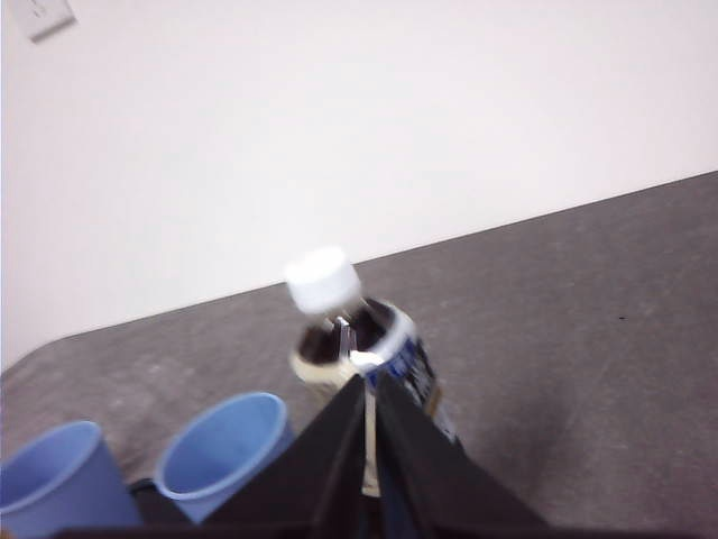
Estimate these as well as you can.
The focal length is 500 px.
### To guard the cap seen at <322, 280> against a sideways collision with the blue cup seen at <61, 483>, on which side of the cap seen at <322, 280> should a bumper go, left or right?
Left

### If the cap seen at <322, 280> were slid straight toward the blue cup, would it move left or right across the image?
Left

### Rotating the picture 90 degrees counterclockwise, which would sit farther left, the blue cup or the cap seen at <322, 280>?
The cap

### Would `dist(the cap seen at <322, 280>) > dist(the blue cup)` evaluate to true, with dist measured from the camera?
No

